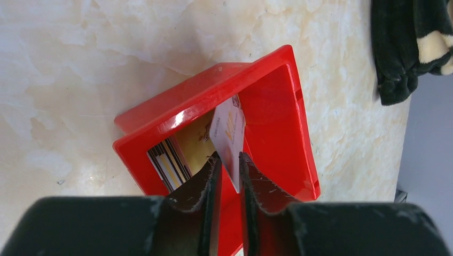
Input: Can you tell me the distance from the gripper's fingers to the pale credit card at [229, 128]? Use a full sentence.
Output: The pale credit card at [229, 128] is located 1.9 centimetres from the end effector's fingertips.
